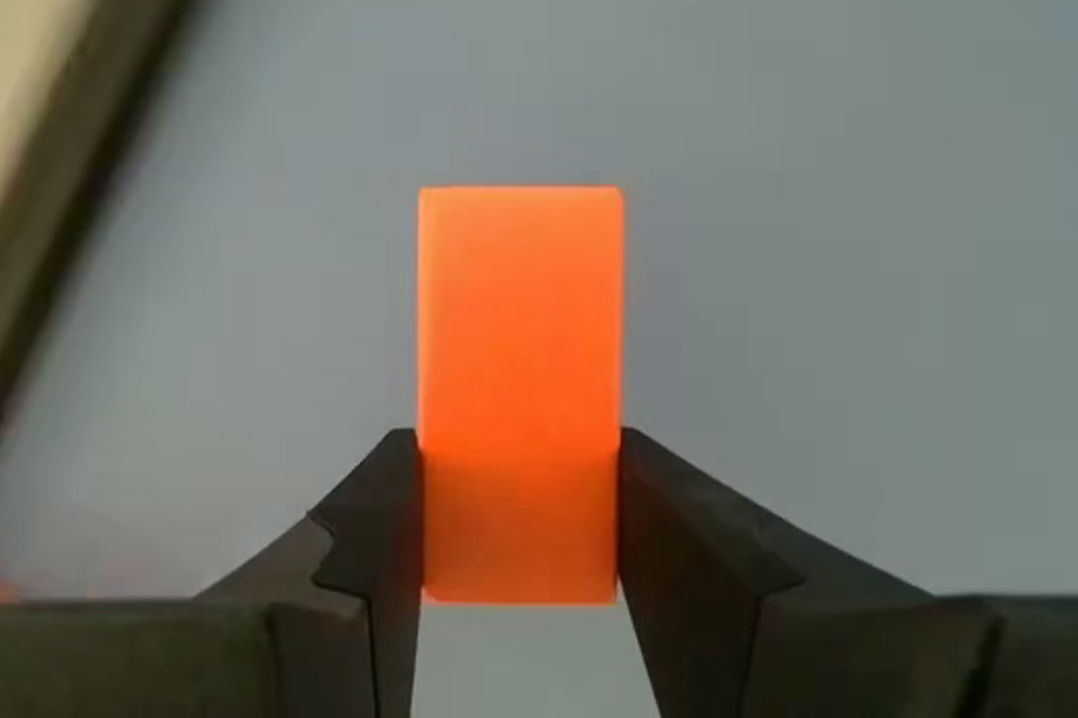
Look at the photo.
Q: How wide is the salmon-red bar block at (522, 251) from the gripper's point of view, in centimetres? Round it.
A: Approximately 3 cm.
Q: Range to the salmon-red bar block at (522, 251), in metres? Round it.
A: Looks like 0.10 m.
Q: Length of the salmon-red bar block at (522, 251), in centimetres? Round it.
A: My estimate is 6 cm.
